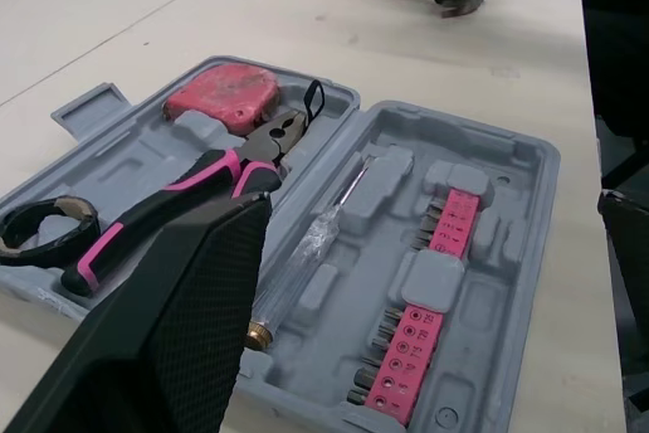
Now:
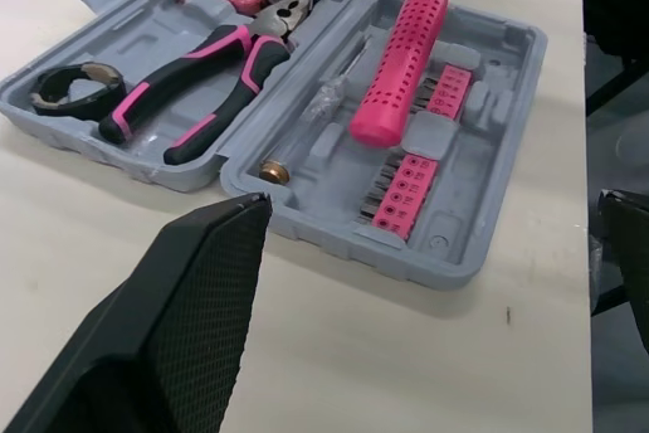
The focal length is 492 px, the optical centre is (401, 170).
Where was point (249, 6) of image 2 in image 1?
[242, 126]
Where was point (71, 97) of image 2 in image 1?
[39, 238]
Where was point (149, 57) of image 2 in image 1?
[128, 189]
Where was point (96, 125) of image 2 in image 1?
[59, 274]
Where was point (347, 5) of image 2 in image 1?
[345, 122]
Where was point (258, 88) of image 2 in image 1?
hidden
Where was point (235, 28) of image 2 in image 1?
[224, 153]
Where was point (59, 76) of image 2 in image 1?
[29, 213]
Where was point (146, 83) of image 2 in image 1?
[120, 224]
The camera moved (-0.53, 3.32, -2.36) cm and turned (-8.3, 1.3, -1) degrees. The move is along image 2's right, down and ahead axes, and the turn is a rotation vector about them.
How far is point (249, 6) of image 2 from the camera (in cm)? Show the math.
Same point in image 1: (242, 126)
Lens distortion: small
With the camera's turn undone = (242, 126) rotated by (8.3, -1.3, 1) degrees = (227, 49)
Shift in y = 49 - 6 = 43 px
Pixels from centre = 49 - 170 = -121 px
Depth = (focal length * move down - pixels from centre * move ahead) / shift = (492 * 3.32 - (-121) * (-2.36)) / 43 = (1633.44 - 285.56) / 43 = 1347.88 / 43 = 31.3 cm
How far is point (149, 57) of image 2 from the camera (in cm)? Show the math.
Same point in image 1: (128, 189)
Lens distortion: small
With the camera's turn undone = (128, 189) rotated by (8.3, -1.3, 1) degrees = (112, 112)
Shift in y = 112 - 57 = 55 px
Pixels from centre = 112 - 170 = -58 px
Depth = (focal length * move down - pixels from centre * move ahead) / shift = (492 * 3.32 - (-58) * (-2.36)) / 55 = (1633.44 - 136.88) / 55 = 1496.56 / 55 = 27.2 cm
